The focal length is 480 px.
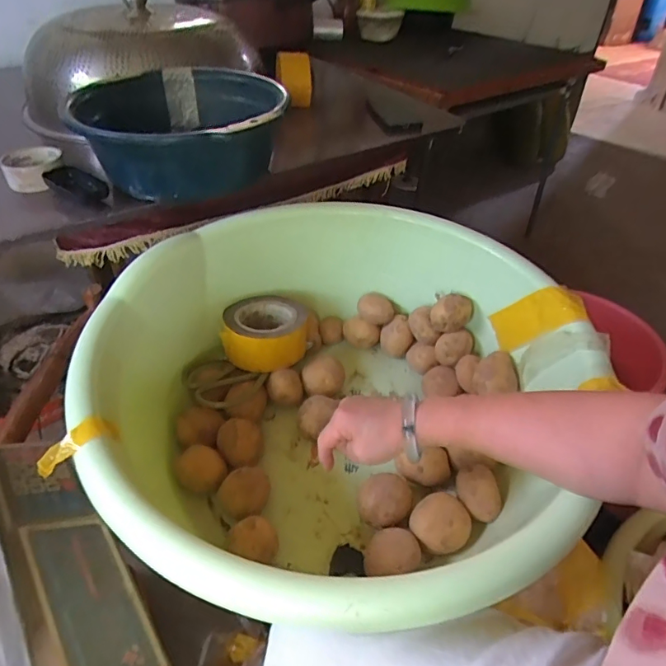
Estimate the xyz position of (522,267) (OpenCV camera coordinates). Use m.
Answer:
(0.258, -0.089, 0.662)

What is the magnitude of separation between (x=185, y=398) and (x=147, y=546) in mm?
313

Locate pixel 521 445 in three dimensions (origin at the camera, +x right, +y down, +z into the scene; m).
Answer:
(0.162, 0.097, 0.417)

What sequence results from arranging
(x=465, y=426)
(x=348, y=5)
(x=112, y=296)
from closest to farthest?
(x=465, y=426) → (x=112, y=296) → (x=348, y=5)

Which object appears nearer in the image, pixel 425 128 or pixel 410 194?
pixel 425 128

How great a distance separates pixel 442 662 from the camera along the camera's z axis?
14.85 inches

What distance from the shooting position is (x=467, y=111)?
116.5cm

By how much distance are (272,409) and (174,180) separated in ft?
1.183

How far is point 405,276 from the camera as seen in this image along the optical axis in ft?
2.646

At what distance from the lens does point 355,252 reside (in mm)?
790

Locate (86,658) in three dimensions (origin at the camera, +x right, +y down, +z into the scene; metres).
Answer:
(-0.227, 0.299, 0.446)

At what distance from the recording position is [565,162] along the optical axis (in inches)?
88.34

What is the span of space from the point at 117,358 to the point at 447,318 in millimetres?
434

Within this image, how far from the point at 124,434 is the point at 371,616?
315mm

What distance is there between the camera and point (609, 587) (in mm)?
708

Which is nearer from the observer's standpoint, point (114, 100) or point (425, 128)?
point (114, 100)

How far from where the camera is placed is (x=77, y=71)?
87.2 cm

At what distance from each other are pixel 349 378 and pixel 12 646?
510 mm

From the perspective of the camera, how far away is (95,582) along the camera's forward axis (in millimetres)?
515

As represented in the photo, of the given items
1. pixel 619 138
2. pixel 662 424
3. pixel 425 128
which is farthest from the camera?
pixel 619 138

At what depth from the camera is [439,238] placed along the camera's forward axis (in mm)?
725

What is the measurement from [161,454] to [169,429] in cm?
5.0

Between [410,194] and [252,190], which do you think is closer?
[252,190]
